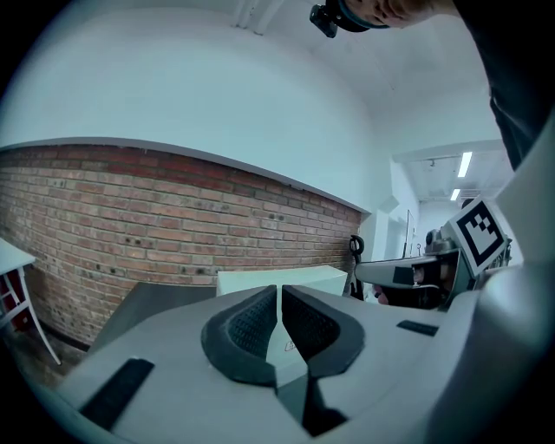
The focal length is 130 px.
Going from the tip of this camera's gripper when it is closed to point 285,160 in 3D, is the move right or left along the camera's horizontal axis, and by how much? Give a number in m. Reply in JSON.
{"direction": "right", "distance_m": 0.034}

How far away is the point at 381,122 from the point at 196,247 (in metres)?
2.461

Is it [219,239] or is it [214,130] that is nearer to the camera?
[214,130]

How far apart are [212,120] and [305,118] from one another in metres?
0.620

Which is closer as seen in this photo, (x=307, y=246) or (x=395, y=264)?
(x=395, y=264)

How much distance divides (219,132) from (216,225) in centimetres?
47.0

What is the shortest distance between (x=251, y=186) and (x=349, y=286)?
4.826 feet

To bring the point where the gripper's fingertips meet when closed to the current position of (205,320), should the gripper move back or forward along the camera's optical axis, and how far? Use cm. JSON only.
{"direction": "back", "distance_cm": 5.4}

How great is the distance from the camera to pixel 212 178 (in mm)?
639

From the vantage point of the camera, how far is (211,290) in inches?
23.74

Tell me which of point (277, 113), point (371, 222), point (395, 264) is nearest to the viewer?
point (395, 264)

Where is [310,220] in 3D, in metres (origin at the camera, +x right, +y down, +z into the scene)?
(0.251, -0.004, 0.992)

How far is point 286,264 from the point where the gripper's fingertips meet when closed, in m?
0.826

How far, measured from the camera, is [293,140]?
72.0 centimetres

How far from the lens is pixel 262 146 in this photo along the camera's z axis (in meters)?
0.625

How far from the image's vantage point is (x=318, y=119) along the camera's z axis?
2.722 feet

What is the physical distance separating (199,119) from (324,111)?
96.6cm

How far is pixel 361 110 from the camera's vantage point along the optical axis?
126.0cm

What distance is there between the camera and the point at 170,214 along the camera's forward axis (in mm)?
542

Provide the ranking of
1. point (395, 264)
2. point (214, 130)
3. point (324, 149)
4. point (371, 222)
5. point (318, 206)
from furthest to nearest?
point (371, 222), point (318, 206), point (324, 149), point (214, 130), point (395, 264)

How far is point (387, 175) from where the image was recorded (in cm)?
117.9

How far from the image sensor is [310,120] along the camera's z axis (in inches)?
30.90

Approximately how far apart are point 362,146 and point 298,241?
49.85 inches

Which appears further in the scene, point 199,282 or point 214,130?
point 199,282

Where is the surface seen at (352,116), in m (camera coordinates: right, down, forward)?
(0.823, -1.164, 1.107)

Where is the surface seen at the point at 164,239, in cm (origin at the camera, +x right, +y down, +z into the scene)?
(-56.8, 9.3, 52.8)

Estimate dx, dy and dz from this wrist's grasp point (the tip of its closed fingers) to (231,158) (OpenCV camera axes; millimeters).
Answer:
(-227, -345, 442)
